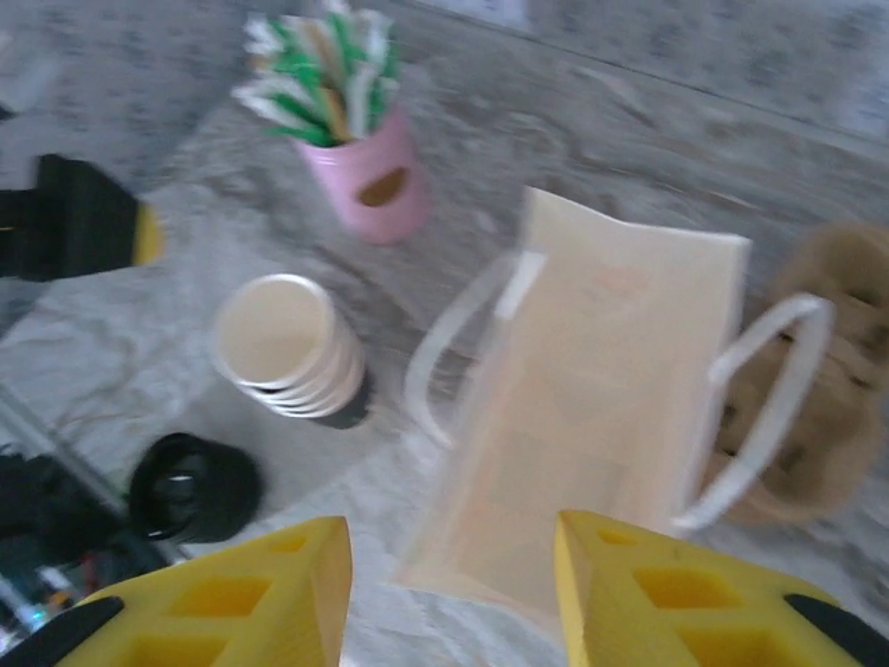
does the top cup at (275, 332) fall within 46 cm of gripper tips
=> Yes
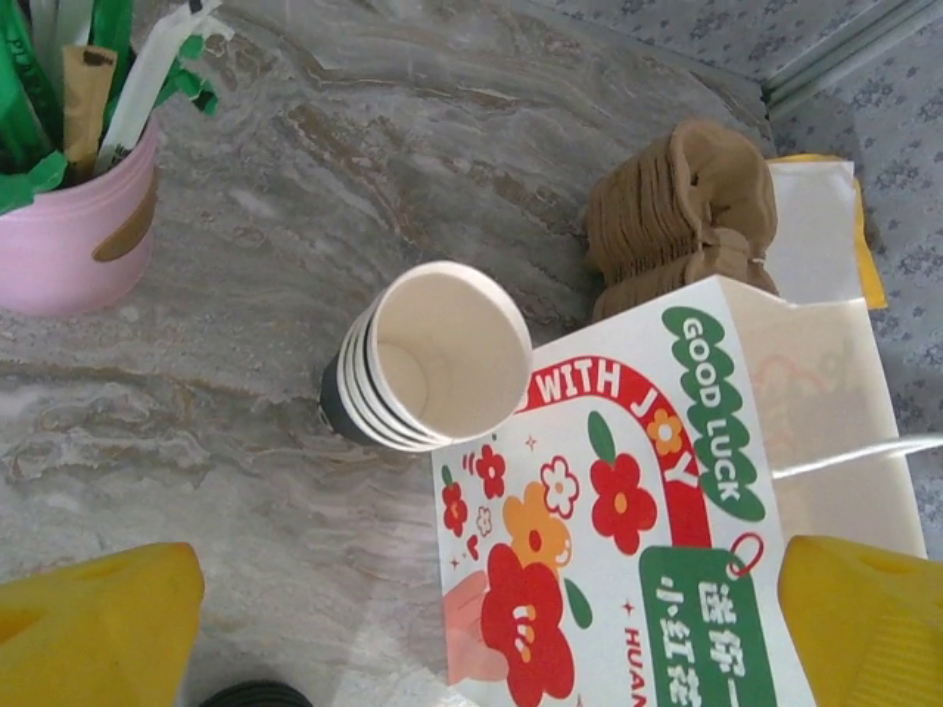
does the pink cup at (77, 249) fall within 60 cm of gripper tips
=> Yes
